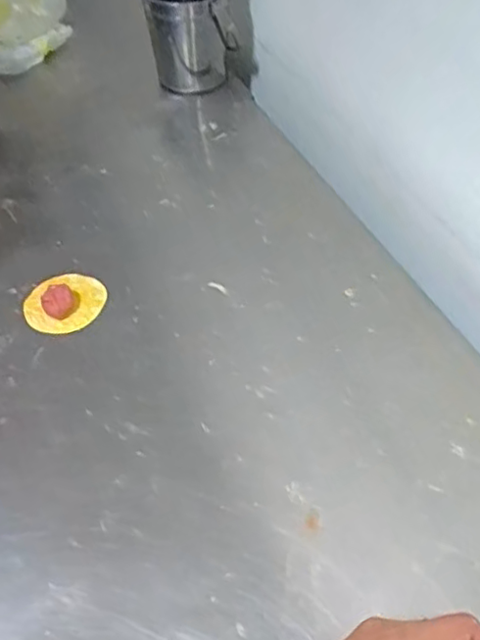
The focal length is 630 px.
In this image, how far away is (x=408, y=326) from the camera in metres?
0.641

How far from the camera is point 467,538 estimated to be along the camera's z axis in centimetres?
49.9

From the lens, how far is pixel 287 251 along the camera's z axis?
0.732 m

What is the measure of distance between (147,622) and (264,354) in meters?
0.274

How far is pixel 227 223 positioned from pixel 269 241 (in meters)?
0.063

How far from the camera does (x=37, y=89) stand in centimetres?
105.4

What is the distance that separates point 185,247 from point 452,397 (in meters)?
0.348

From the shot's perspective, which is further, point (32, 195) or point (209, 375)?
point (32, 195)

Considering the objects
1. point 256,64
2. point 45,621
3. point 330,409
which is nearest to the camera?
point 45,621

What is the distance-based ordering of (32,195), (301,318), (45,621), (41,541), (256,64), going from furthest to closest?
(256,64) → (32,195) → (301,318) → (41,541) → (45,621)

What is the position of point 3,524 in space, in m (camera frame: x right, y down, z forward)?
(-0.197, 0.171, 0.529)

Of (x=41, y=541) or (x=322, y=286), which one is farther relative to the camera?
(x=322, y=286)

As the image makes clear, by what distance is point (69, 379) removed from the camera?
0.630 meters

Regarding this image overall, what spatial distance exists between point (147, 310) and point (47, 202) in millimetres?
246

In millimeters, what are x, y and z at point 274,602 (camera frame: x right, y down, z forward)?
(27, 217, 473)

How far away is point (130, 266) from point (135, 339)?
0.395 ft

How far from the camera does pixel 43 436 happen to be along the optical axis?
0.587 metres

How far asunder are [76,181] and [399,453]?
1.798ft

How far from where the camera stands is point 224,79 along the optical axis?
0.969m

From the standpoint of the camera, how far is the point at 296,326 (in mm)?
655

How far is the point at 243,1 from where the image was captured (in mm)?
882

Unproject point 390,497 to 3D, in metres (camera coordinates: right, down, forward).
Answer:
(0.129, 0.152, 0.528)

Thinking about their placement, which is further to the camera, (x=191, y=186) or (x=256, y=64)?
(x=256, y=64)
